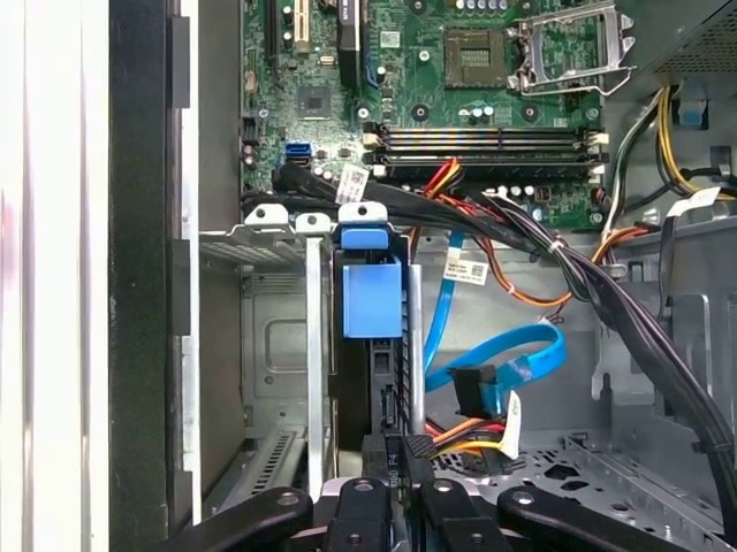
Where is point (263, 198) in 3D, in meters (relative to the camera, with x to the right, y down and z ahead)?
(-0.059, -0.047, 0.261)

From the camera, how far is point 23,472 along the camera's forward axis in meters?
0.313

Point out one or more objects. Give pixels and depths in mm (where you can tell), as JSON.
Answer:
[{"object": "blue cable", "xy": [527, 367]}, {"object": "disk", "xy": [371, 300], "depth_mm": 163}, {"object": "black plug", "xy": [417, 441], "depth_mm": 153}, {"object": "circuit board", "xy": [461, 68], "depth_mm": 310}]

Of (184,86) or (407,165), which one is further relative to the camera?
(407,165)

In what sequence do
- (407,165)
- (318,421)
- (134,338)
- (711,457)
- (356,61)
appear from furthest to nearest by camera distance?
(407,165)
(356,61)
(711,457)
(318,421)
(134,338)

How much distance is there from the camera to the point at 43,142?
0.320 metres

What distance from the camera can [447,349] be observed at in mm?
320

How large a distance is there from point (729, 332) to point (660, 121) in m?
0.156

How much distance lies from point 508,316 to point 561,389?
2.51 inches

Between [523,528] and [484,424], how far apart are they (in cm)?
7.2

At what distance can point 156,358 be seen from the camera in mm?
144

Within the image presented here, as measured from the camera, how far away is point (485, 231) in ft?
0.811

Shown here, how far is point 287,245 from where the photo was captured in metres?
0.205

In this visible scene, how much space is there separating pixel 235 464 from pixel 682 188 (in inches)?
12.74

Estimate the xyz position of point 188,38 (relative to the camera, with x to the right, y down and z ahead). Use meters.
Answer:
(-0.060, -0.082, 0.154)

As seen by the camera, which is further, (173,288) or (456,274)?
(456,274)

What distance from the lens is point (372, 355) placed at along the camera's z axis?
16.8 centimetres

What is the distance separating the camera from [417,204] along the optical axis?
0.233 meters
